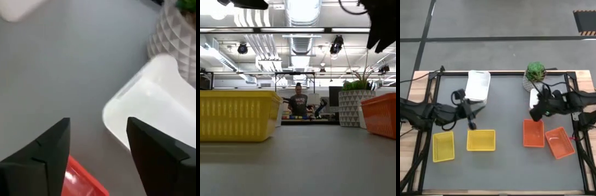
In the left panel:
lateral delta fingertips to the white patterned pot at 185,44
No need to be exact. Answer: Right by 13 centimetres.
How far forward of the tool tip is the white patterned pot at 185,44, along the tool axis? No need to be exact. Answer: 16 centimetres.
